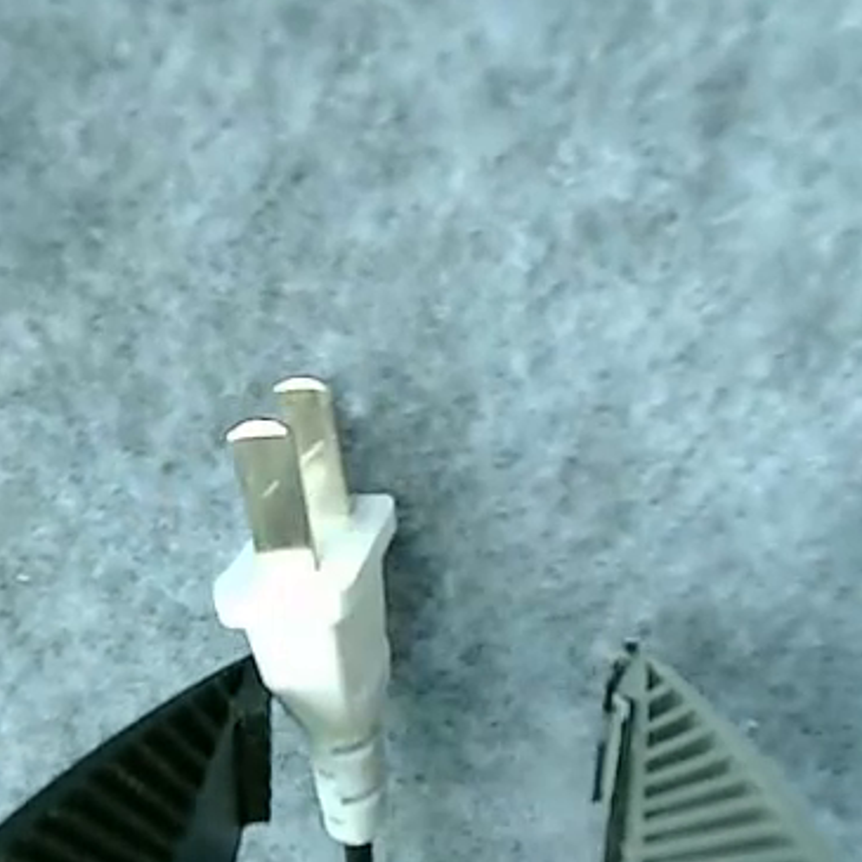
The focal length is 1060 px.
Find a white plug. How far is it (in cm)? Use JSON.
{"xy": [305, 591], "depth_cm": 11.1}
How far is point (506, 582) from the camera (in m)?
0.127
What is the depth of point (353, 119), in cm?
10.6
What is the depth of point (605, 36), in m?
0.102
